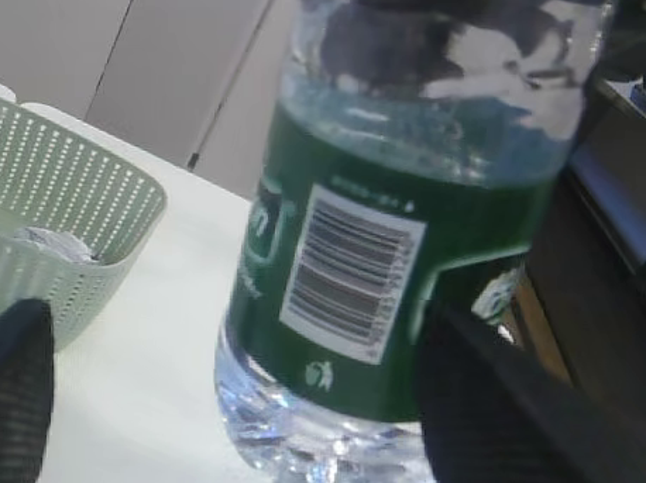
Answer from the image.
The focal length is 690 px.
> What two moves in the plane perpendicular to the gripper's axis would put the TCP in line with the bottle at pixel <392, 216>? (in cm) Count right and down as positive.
(2.8, -2.0)
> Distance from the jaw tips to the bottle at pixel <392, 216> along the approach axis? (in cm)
1.0
